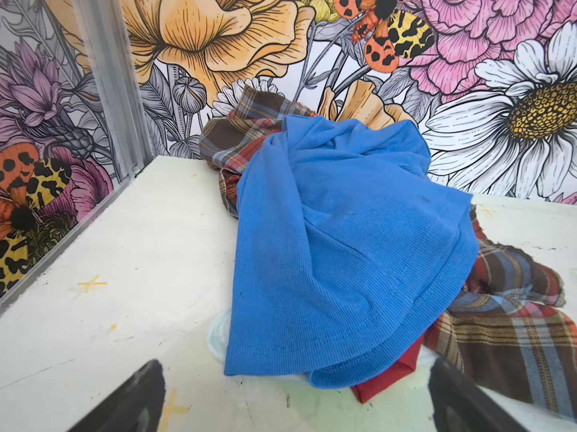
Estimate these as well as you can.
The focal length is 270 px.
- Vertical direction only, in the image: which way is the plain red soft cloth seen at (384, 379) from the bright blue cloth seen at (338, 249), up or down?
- Down.
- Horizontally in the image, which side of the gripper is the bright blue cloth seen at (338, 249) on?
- Right.
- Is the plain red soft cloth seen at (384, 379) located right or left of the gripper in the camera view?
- Right.
